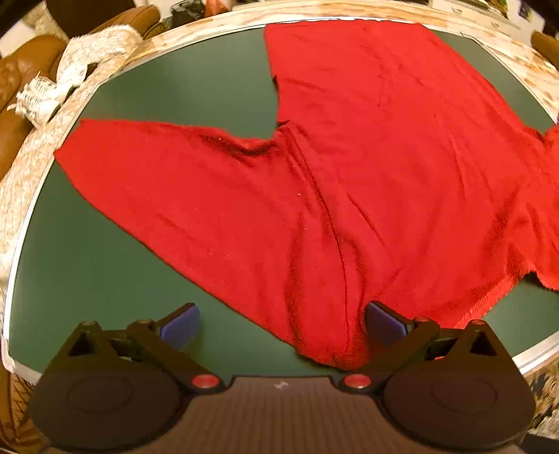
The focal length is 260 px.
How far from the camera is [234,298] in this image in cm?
16.1

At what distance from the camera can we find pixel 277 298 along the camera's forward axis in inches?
6.18

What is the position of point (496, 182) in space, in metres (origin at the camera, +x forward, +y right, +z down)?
(0.168, 0.193, -0.049)

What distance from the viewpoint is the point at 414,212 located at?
0.169 m

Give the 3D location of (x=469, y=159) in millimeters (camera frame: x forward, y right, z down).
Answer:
(183, 172, -71)

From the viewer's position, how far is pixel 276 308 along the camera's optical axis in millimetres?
155

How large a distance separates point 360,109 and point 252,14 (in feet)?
1.710

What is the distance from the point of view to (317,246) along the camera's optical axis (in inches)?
6.62

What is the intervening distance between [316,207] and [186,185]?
0.362 ft

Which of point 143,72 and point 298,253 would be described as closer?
point 298,253

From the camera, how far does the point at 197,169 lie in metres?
0.213

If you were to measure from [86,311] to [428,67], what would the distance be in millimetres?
479

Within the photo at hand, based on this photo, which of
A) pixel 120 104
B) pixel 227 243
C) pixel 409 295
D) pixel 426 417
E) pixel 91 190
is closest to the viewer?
pixel 426 417

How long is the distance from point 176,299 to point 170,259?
0.031m

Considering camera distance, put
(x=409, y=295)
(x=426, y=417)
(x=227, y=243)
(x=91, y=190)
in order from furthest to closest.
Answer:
(x=91, y=190) → (x=227, y=243) → (x=409, y=295) → (x=426, y=417)

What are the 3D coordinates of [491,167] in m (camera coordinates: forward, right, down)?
(0.176, 0.196, -0.065)

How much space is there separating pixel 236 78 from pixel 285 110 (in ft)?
0.360

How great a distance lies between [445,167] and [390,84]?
0.127 m

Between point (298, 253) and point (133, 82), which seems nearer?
point (298, 253)

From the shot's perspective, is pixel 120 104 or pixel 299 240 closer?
pixel 299 240

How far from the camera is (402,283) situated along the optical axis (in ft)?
0.489

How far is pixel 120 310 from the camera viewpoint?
0.170 metres

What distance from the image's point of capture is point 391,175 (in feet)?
0.605
